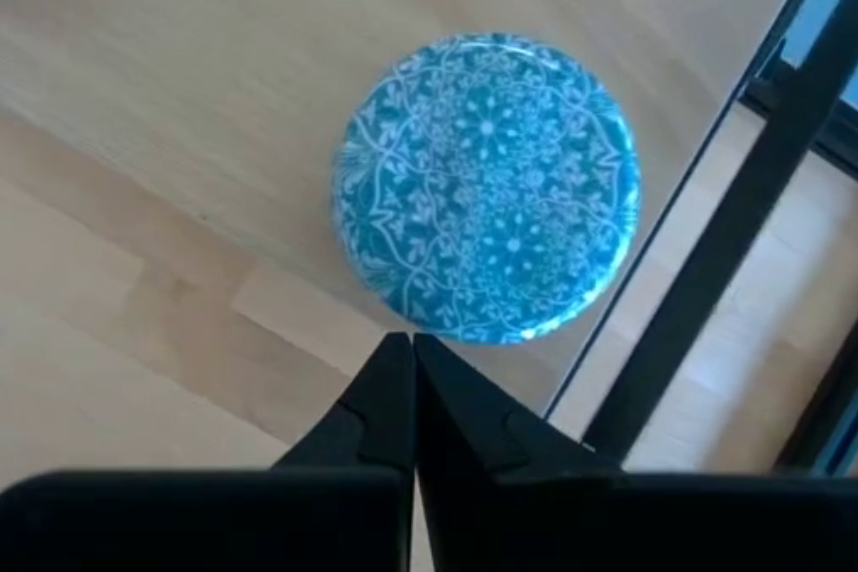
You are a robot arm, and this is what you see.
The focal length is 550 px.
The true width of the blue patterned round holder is 0.061 m.
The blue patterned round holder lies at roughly 0.107 m from the camera.
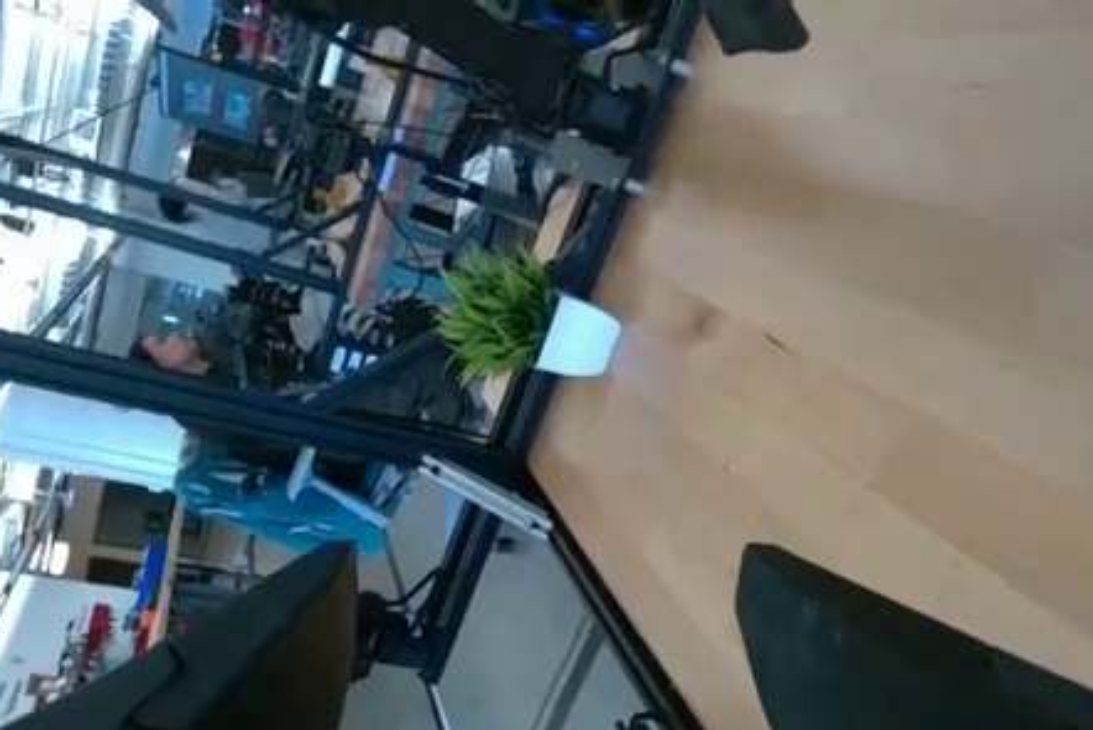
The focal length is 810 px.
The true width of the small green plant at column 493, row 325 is 0.095 m.
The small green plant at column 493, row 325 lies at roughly 0.681 m from the camera.
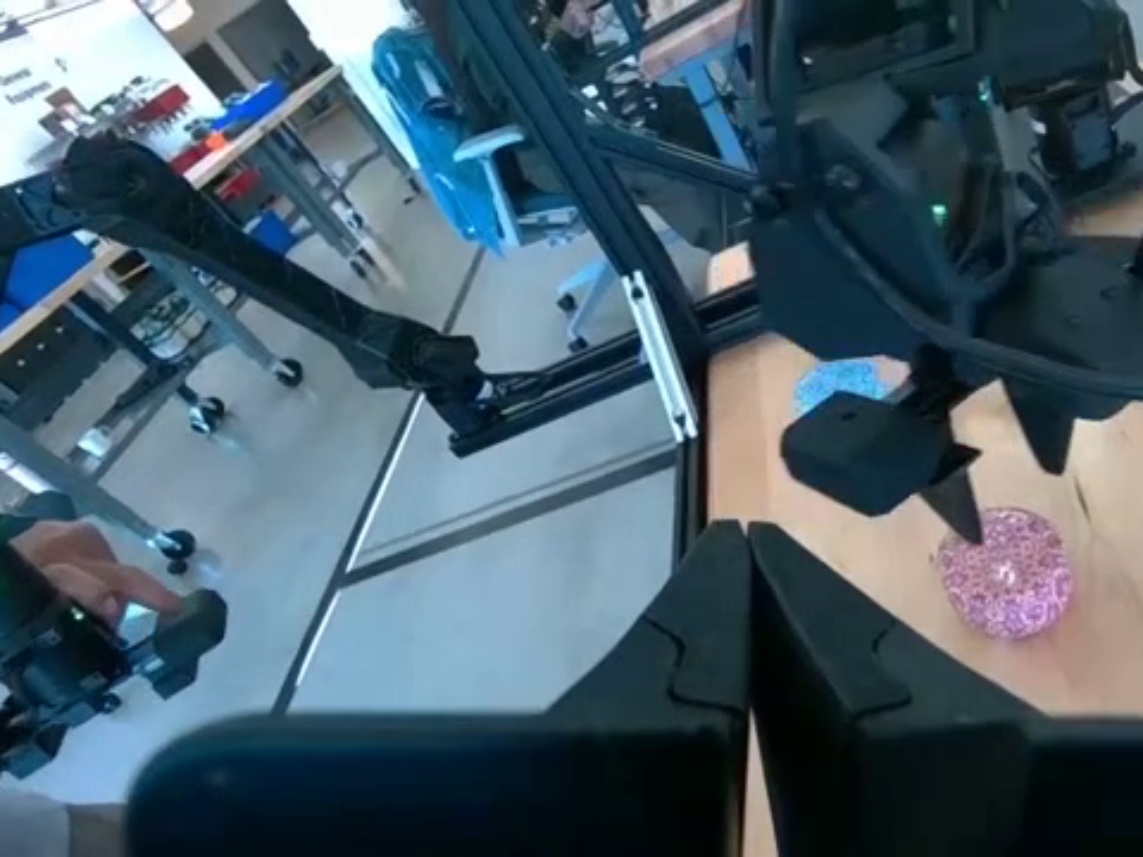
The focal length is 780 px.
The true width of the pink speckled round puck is 0.060 m.
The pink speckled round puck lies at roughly 0.379 m from the camera.
